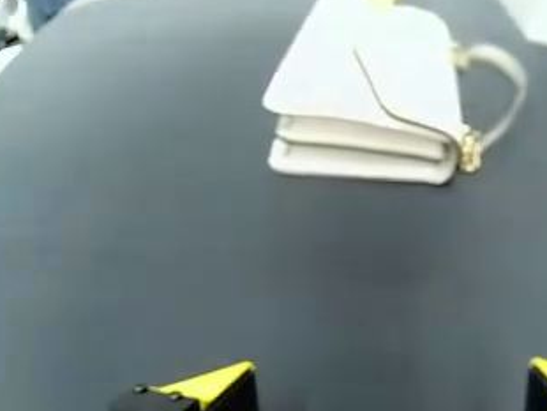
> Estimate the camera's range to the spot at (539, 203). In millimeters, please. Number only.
229
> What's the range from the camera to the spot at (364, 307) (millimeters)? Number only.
205
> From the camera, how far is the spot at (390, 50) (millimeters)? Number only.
267
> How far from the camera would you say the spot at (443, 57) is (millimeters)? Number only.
263
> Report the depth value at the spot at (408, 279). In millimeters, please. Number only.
211
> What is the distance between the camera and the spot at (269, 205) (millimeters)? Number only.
263
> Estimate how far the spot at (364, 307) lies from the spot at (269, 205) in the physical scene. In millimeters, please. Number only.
99
